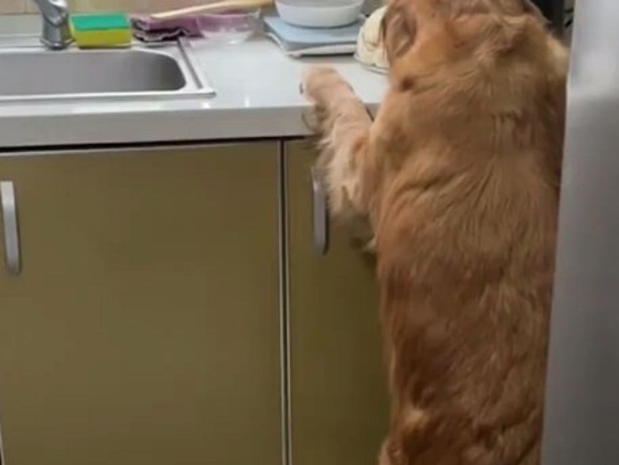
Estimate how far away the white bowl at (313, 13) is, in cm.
226.0
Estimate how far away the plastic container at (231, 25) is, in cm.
231.1
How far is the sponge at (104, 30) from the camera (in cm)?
220.7
